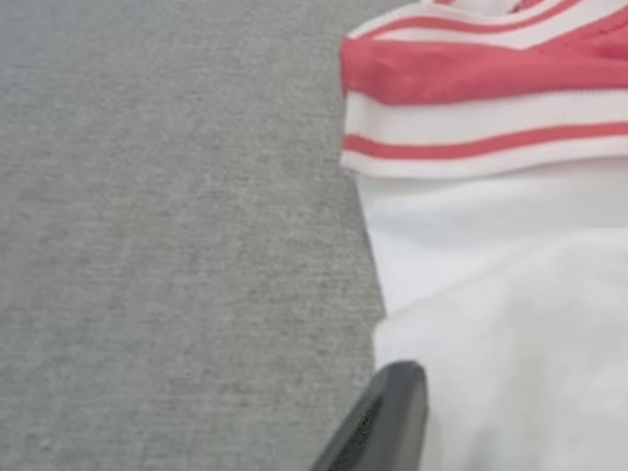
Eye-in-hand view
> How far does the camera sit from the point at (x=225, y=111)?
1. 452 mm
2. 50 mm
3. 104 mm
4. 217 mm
4. 217 mm
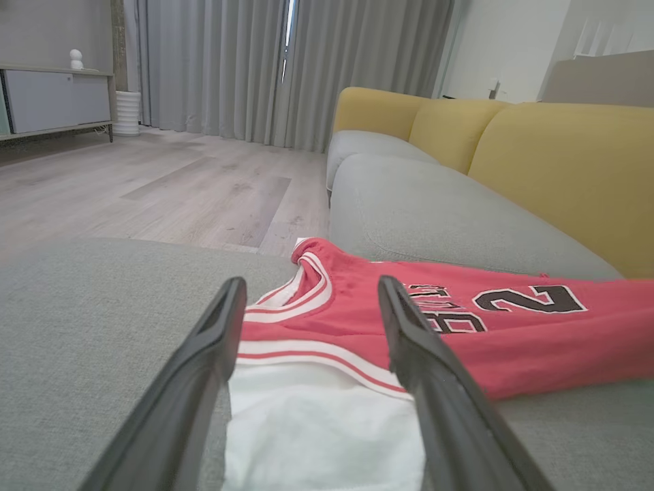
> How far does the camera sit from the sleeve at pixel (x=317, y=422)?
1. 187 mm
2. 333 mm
1. 187 mm
